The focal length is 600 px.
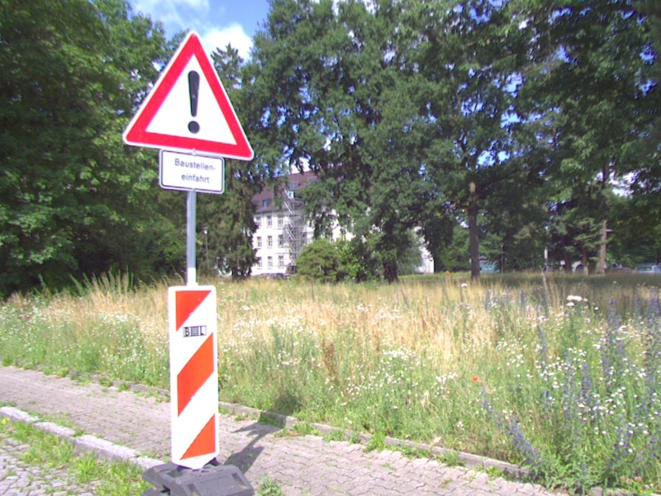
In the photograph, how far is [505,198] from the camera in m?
36.6

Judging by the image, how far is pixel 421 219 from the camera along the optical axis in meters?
44.7

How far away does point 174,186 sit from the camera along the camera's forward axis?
34630 mm

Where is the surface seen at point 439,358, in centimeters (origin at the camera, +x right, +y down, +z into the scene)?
(135, 132, 730)

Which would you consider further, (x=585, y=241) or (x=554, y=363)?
(x=585, y=241)

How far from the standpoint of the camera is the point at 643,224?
2580cm

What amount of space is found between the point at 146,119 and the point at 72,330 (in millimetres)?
7575

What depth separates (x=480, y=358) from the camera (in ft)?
23.0

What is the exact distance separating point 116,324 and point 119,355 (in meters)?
1.58

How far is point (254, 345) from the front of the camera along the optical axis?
7590 mm

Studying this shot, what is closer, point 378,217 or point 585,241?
point 378,217

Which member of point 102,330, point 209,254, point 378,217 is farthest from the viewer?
point 209,254

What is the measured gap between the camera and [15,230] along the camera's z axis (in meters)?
18.6

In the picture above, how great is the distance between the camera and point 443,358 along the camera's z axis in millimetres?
7305

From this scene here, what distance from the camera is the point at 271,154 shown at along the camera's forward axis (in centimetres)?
5194

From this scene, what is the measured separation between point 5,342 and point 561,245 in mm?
62385

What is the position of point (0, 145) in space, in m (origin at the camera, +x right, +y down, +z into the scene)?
(-11.19, -3.36, 21.67)

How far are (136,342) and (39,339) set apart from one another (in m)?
2.73

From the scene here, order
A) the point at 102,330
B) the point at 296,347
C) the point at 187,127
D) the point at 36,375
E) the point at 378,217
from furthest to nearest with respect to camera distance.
the point at 378,217
the point at 102,330
the point at 36,375
the point at 296,347
the point at 187,127

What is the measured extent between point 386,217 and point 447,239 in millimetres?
17163

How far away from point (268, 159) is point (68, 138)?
103 feet

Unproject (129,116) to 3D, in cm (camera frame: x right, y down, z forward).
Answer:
(-115, -74, 364)

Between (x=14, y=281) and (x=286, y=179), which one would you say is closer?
(x=14, y=281)
